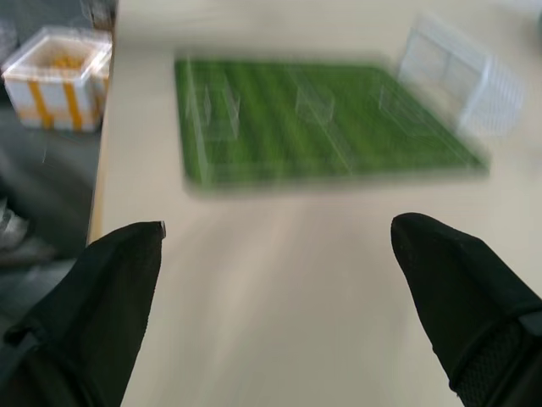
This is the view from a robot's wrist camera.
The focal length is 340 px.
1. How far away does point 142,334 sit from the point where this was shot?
84 mm
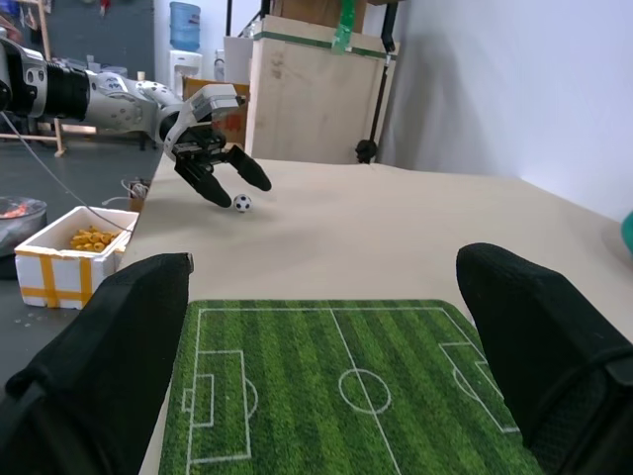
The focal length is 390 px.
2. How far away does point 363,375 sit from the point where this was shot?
254 mm
